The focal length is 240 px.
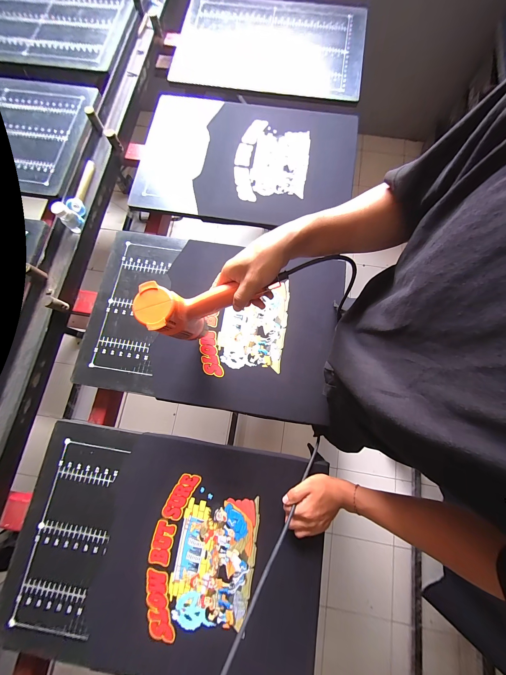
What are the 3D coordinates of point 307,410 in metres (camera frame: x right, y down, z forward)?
(0.118, 0.158, 0.514)

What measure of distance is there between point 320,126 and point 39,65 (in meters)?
0.965

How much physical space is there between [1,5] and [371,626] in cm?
315.1

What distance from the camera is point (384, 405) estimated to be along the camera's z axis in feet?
0.854

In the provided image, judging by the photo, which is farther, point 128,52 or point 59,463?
point 128,52

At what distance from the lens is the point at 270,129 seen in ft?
2.306

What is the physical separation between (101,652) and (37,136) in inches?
49.90

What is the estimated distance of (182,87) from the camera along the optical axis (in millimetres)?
745

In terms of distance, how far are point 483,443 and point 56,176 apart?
103.9 cm

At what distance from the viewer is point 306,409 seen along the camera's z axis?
514 millimetres

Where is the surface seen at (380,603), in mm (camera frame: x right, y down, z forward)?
(665, 1387, 1229)

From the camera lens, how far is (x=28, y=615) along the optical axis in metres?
0.446

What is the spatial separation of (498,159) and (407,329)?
0.491 feet

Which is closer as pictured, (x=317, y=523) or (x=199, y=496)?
(x=317, y=523)

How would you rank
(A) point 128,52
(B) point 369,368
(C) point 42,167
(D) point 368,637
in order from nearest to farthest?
(B) point 369,368 → (C) point 42,167 → (A) point 128,52 → (D) point 368,637

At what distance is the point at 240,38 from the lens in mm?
890

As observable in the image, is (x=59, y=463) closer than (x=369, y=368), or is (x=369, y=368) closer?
(x=369, y=368)

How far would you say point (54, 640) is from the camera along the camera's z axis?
434mm

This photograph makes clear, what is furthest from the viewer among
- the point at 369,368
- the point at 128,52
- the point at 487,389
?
the point at 128,52

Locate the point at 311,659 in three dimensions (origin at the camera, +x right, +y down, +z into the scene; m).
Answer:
(0.123, 0.677, 0.495)

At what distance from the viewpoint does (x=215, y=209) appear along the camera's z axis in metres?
0.630

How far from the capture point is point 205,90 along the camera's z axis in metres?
0.726

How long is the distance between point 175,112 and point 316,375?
92.3 centimetres
